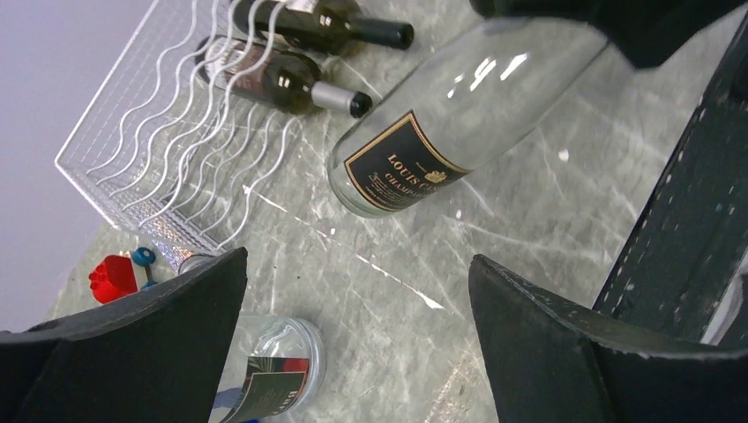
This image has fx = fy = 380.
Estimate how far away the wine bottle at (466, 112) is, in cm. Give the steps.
Real size ~ 7.6 cm
Edges: (427, 59), (498, 154)
Size in pixels = sqrt((498 - 427)**2 + (154 - 59)**2) = 119 px
Distance from the camera = focal length * real size / size in pixels = 380 * 7.6 / 119 = 24.3 cm
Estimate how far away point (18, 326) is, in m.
0.637
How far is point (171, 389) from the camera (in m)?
0.091
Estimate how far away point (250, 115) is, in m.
0.559
